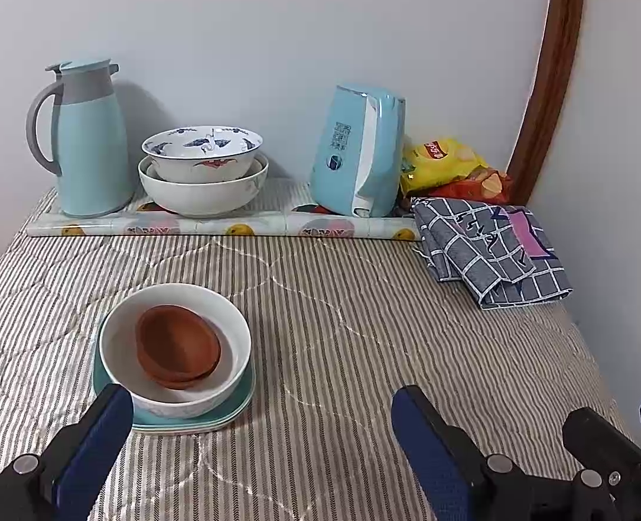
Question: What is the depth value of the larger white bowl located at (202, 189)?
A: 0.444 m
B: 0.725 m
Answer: A

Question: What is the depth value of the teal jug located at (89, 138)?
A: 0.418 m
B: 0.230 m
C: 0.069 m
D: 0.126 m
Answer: A

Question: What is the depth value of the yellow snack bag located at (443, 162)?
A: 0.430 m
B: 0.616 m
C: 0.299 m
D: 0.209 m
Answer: B

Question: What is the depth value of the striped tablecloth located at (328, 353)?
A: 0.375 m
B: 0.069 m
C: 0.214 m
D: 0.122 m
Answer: A

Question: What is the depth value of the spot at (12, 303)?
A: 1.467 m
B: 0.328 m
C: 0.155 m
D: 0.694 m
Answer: B

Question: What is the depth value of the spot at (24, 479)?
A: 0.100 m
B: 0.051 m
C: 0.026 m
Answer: B

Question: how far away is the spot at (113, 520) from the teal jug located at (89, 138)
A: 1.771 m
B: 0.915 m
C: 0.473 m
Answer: C

